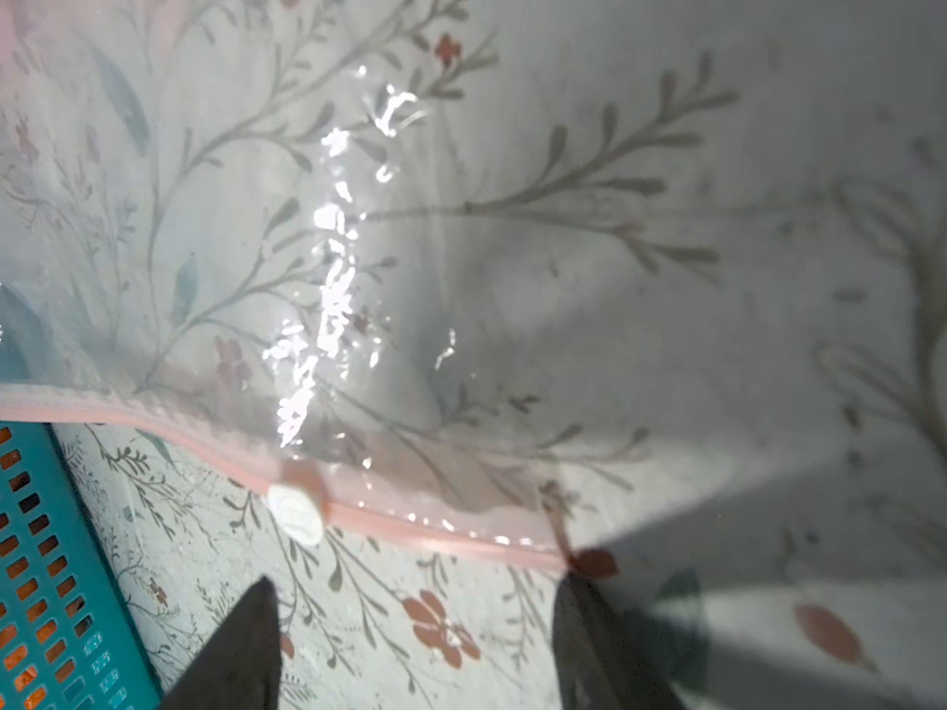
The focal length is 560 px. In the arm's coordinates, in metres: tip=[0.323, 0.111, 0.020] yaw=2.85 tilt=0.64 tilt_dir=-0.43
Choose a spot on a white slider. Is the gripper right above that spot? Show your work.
White slider: pixel (295, 508)
Going straight down, the gripper lands at: (482, 549)
Error right in the picture ≈ -0.056 m
Error up in the picture ≈ -0.021 m, after correcting for the viewing angle (in raw pixels, the point is above the landing spot)
Picture right, in the arm's axes = (cos(yaw), sin(yaw)) = (cos(2.85), sin(2.85)) = (-0.958, 0.287)
Picture up, in the arm's axes = (-sin(yaw), cos(yaw)) = (-0.287, -0.958)
Move = error right · picture right + error up · picture up = -0.056 · (-0.958, 0.287) + (-0.021) · (-0.287, -0.958) = (0.060, 0.004) m
New position = tip + move = (0.323, 0.111) + (0.060, 0.004) = (0.383, 0.115) m
Distance to move = √(0.060² + 0.004²) = 0.060 m
Lined up (within 0.02 m)? 0.060 ≥ 0.02, so no
